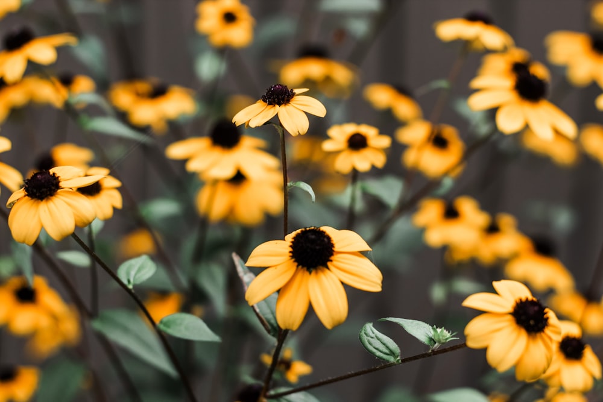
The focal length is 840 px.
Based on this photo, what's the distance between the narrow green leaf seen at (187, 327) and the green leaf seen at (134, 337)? About 0.103 metres, straight-line.
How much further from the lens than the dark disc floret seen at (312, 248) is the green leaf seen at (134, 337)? Around 0.124 metres, I think.
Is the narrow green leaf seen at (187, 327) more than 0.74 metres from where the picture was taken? Nope.
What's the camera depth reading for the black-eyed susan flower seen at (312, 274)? Close to 0.297 metres.
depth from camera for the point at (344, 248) Somewhere near 0.307 metres.
